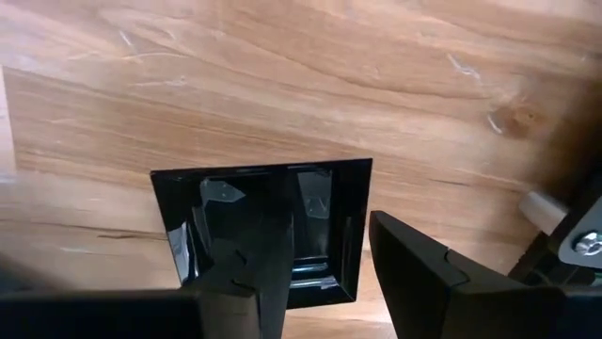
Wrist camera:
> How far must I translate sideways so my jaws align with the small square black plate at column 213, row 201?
Left by 43 millimeters.
